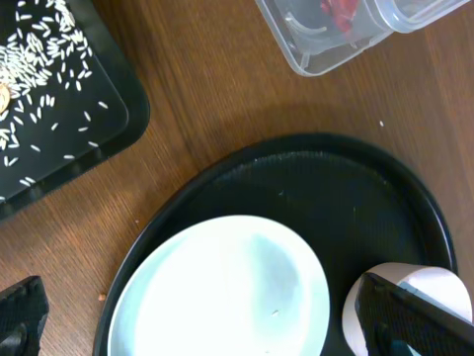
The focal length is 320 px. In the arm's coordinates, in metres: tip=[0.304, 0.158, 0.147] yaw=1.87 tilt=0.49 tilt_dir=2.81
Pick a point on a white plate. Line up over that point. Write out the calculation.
White plate: pixel (223, 287)
Where the gripper would land: (141, 209)
Error right in the image: about 0.067 m
Error up in the image: about -0.068 m
Image right, in the arm's axes = (cos(yaw), sin(yaw)) = (cos(1.87), sin(1.87)) = (-0.295, 0.956)
Image up, in the arm's axes = (-sin(yaw), cos(yaw)) = (-0.956, -0.295)
Move = error right * image right + error up * image up = 0.067 * (-0.295, 0.956) + (-0.068) * (-0.956, -0.295) = (0.045, 0.084) m
Target = tip + move = (0.304, 0.158) + (0.045, 0.084) = (0.349, 0.242) m
Distance to move = sqrt(0.045^2 + 0.084^2) = 0.095 m
Lined up before the move (within 0.02 m)? 0.095 >= 0.02, so no
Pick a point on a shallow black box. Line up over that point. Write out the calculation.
Shallow black box: pixel (101, 138)
Where the gripper would land: (141, 209)
Error right in the image: about -0.029 m
Error up in the image: about 0.052 m
Image right, in the arm's axes = (cos(yaw), sin(yaw)) = (cos(1.87), sin(1.87)) = (-0.295, 0.956)
Image up, in the arm's axes = (-sin(yaw), cos(yaw)) = (-0.956, -0.295)
Move = error right * image right + error up * image up = -0.029 * (-0.295, 0.956) + 0.052 * (-0.956, -0.295) = (-0.041, -0.043) m
Target = tip + move = (0.304, 0.158) + (-0.041, -0.043) = (0.263, 0.115) m
Distance to move = sqrt((-0.041)^2 + (-0.043)^2) = 0.059 m
Lined up before the move (within 0.02 m)? 0.059 >= 0.02, so no
